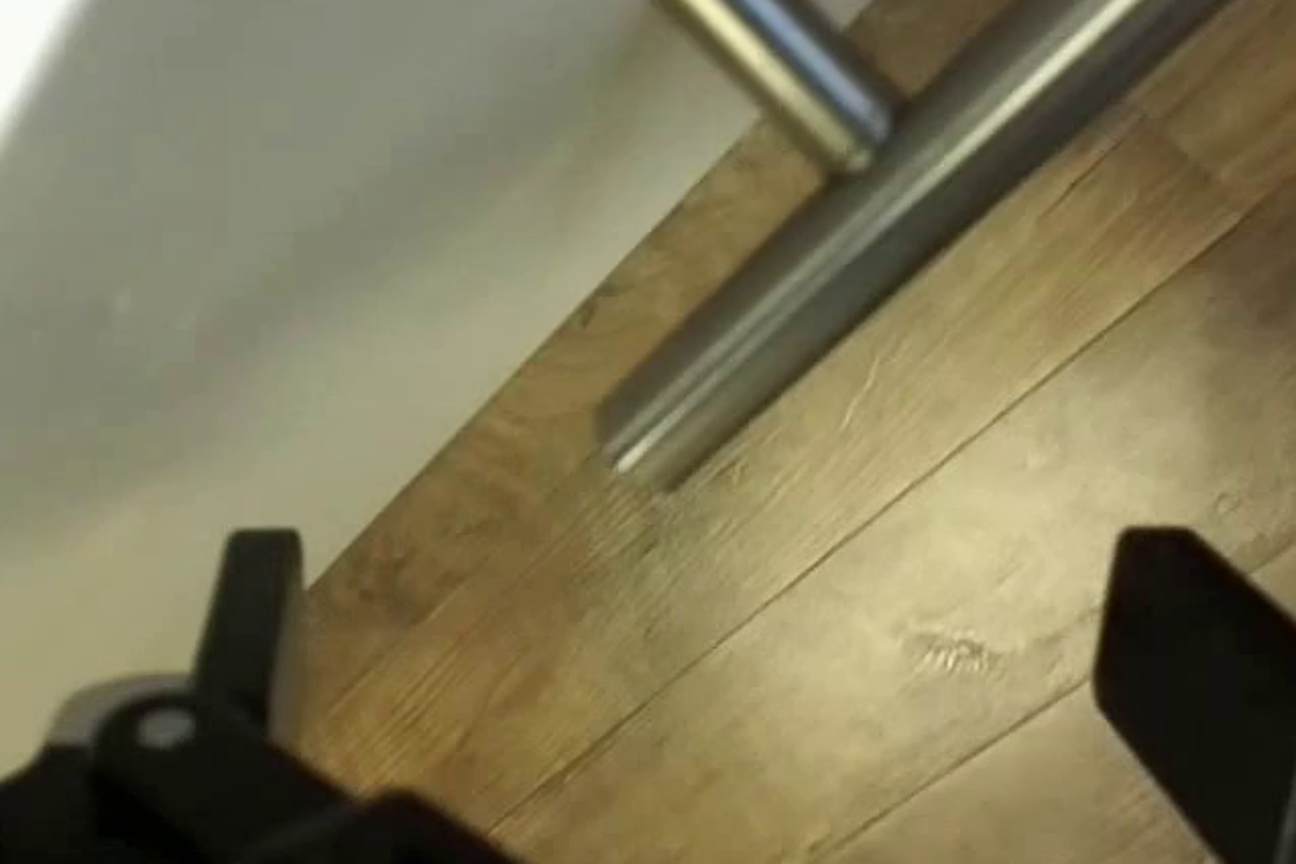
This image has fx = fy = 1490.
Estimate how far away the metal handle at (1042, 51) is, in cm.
13.1
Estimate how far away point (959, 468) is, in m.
1.022
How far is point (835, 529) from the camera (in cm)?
107.7
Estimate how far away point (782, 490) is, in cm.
109.3
